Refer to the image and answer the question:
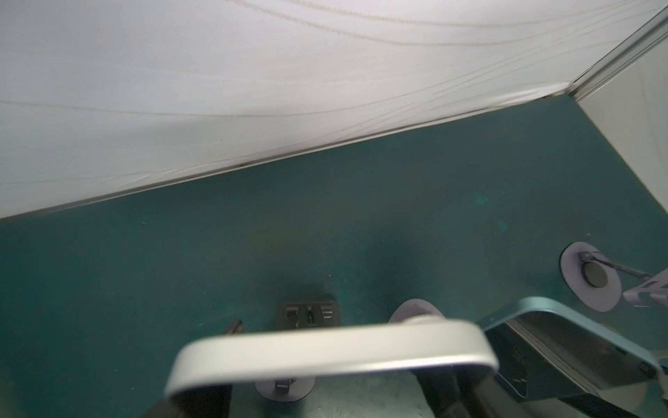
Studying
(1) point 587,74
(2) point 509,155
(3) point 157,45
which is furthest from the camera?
(1) point 587,74

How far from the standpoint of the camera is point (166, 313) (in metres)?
0.255

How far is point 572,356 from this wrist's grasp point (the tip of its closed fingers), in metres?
0.143

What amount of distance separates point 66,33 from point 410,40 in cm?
28.2

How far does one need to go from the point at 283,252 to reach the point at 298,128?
15.3cm

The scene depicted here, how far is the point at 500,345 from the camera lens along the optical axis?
14.5 cm

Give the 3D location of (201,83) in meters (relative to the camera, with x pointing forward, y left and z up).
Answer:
(0.213, 0.116, 0.100)

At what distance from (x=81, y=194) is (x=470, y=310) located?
49.7 centimetres

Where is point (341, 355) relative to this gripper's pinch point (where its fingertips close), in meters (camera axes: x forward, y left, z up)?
(-0.049, -0.003, 0.023)

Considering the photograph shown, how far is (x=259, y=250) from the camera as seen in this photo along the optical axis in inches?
11.40

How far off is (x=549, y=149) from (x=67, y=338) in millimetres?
701

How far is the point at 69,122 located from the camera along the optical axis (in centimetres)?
20.4

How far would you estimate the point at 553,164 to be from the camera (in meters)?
0.391

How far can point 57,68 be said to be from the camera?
167 mm

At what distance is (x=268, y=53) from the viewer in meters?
0.210

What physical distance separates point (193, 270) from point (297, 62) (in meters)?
0.243

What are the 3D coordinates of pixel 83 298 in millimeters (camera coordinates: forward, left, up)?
(251, 265, -99)

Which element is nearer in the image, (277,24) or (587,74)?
(277,24)

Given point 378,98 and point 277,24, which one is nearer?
point 277,24

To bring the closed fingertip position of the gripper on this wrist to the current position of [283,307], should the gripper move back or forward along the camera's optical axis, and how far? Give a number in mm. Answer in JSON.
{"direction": "forward", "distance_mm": 163}

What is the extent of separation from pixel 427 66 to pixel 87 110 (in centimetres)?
35.4

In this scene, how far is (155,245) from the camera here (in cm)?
27.8

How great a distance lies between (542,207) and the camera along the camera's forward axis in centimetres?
35.8

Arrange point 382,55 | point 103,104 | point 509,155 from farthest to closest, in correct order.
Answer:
point 509,155
point 382,55
point 103,104

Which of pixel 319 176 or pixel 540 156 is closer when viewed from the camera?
pixel 319 176

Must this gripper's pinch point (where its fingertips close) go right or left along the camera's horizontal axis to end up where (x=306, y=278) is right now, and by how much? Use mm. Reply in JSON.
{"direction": "left", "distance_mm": 27}

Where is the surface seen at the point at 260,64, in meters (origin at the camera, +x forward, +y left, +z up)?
(0.217, 0.064, 0.117)
